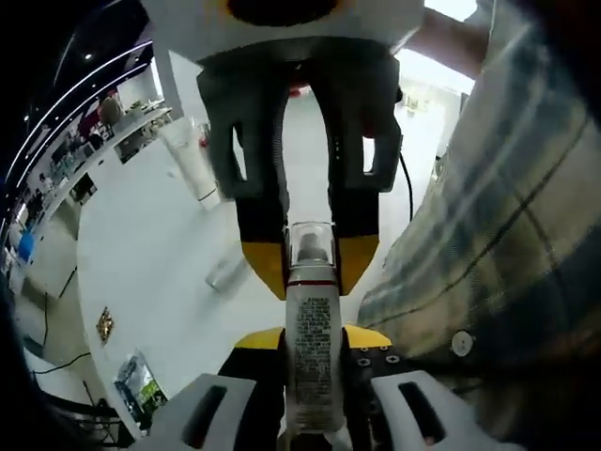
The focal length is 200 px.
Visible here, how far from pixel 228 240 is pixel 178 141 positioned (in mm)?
182

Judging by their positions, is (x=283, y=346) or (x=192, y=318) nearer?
(x=283, y=346)

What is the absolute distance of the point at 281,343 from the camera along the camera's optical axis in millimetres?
91

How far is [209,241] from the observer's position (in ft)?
1.00

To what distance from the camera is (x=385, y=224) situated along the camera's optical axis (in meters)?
0.32

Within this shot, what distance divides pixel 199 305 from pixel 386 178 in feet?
0.89

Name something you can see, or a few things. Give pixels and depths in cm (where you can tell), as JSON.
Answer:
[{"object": "slim clear-capped bottle", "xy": [311, 362]}, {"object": "white table", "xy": [160, 254], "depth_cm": 29.0}, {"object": "ceiling panel", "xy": [457, 7]}, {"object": "plaid sleeve", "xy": [507, 225]}, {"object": "small clear jar", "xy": [226, 271]}]

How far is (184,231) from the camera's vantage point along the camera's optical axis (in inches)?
12.56

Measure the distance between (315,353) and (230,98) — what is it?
4.80 inches

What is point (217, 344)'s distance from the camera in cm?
20.6

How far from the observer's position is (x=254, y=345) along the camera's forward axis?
83 millimetres

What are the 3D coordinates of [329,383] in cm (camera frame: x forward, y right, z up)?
(7.3, 0.9, -6.8)

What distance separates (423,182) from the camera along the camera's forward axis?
0.39 meters

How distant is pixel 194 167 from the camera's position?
27.4 centimetres

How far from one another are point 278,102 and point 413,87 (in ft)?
4.26

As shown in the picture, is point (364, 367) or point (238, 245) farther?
point (238, 245)

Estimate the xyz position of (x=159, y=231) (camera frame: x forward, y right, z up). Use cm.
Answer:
(32.3, -30.8, 1.3)
